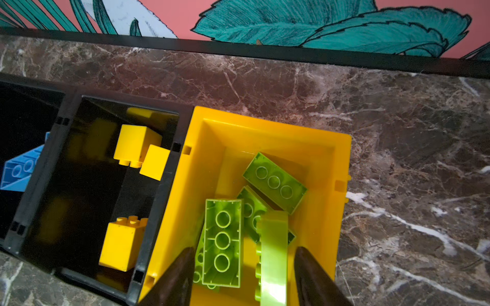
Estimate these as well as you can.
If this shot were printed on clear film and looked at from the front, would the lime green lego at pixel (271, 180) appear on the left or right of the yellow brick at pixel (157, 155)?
right
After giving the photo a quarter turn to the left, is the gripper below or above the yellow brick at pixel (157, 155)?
above
